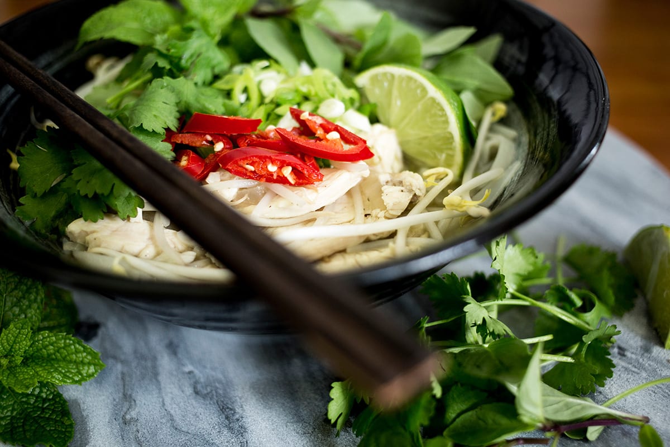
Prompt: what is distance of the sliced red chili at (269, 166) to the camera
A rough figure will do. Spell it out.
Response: Twenty-five centimetres

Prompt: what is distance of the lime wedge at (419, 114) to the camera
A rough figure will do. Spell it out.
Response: Twenty-eight centimetres

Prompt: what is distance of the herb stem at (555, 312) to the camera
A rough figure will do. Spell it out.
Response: Twenty-five centimetres

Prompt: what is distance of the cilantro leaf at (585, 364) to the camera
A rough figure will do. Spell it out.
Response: Twenty-four centimetres

